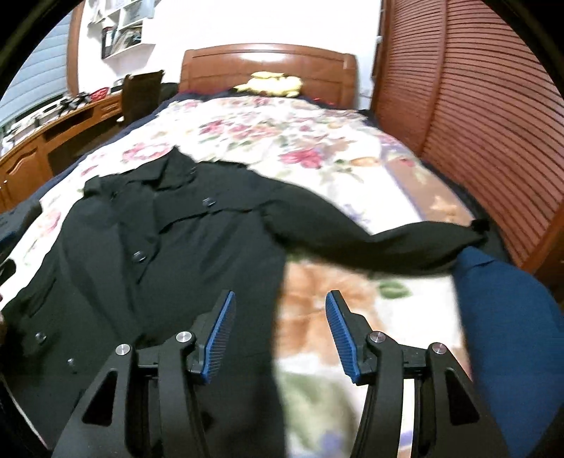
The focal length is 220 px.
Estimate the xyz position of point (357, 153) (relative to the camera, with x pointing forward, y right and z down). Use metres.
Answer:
(0.547, 0.212, -0.239)

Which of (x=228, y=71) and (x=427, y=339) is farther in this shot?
(x=228, y=71)

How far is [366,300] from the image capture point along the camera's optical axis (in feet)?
0.79

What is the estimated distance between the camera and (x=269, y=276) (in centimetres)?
23.0

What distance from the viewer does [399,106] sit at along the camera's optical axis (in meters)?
0.84

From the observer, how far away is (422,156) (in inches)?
27.21

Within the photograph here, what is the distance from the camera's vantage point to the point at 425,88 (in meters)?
0.59

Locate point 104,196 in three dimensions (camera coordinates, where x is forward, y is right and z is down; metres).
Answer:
(0.299, -0.322, -0.081)

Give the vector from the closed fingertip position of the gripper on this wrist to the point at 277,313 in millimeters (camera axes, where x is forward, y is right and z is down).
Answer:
(91, -5, 39)

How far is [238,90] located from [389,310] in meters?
1.47

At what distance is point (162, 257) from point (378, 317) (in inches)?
10.72

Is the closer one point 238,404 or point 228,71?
point 238,404

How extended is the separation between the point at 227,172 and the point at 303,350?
0.34 metres

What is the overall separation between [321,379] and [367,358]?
0.425 feet

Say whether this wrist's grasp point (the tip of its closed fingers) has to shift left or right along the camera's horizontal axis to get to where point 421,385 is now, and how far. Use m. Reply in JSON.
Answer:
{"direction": "right", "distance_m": 0.051}

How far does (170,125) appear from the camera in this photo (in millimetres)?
807

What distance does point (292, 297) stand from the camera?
9.35 inches

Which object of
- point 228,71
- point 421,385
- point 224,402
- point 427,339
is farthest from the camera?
point 228,71

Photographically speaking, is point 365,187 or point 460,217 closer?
point 460,217

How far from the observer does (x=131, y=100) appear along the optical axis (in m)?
0.86

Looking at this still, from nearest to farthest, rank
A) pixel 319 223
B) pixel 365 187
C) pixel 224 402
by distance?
pixel 224 402 → pixel 319 223 → pixel 365 187

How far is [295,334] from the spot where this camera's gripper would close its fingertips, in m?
0.09

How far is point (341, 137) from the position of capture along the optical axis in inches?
26.45

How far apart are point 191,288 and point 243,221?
123 mm

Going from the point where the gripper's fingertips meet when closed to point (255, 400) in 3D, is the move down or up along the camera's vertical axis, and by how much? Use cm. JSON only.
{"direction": "down", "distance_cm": 8.8}

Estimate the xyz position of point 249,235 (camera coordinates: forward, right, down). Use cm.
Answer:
(28.2, -4.0, -0.6)

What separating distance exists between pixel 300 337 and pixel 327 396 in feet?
0.22
